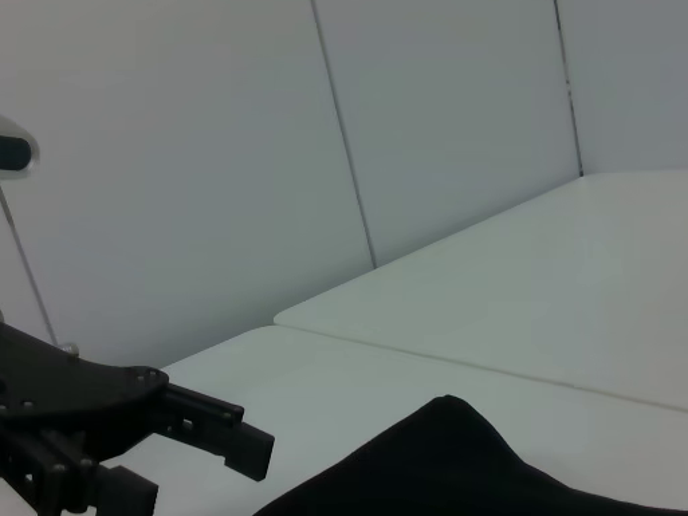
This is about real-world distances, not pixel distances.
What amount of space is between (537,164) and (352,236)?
1.122 ft

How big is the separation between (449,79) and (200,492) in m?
0.714

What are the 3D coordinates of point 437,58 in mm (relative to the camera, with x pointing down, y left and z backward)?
(-260, -122, -1070)

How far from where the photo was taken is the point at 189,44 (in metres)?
0.868

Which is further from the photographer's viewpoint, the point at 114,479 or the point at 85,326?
the point at 85,326

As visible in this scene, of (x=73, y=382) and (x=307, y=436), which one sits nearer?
(x=73, y=382)

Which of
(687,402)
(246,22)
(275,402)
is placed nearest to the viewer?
(687,402)

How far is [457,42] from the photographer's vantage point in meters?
1.087

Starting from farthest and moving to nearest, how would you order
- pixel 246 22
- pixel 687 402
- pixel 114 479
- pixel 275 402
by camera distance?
pixel 246 22 → pixel 275 402 → pixel 687 402 → pixel 114 479

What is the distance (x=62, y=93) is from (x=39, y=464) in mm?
552

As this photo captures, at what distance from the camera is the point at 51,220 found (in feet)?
2.600

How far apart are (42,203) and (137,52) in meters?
0.183

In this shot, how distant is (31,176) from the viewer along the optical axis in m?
0.777

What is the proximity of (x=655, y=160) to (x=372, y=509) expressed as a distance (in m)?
0.857

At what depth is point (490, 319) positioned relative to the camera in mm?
732

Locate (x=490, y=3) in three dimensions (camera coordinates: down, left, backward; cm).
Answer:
(-34.1, -19.5, -111.1)

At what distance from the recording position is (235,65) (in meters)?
0.903

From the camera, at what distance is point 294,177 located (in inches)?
37.73

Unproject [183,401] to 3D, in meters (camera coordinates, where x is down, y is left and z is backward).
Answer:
(0.072, 0.080, -0.402)

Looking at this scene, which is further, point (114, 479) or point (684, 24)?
point (684, 24)

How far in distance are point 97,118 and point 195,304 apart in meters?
0.222

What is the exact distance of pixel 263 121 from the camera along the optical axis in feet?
3.047

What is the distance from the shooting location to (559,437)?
0.496 meters
